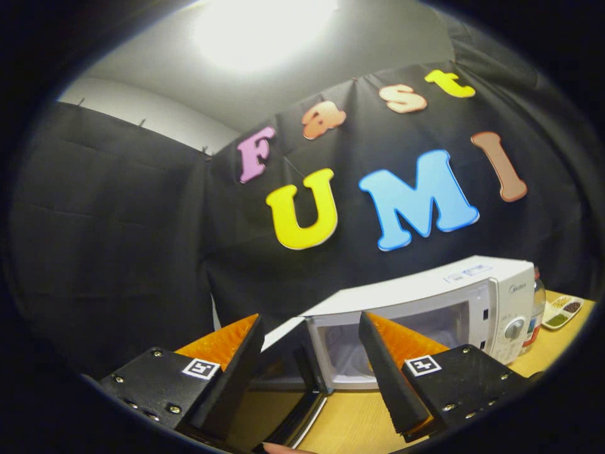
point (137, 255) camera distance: 0.630 metres
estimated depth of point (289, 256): 0.752 metres
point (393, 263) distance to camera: 0.570 metres
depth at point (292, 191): 0.806 metres
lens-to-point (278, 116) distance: 0.997 metres
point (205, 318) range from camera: 0.779 metres
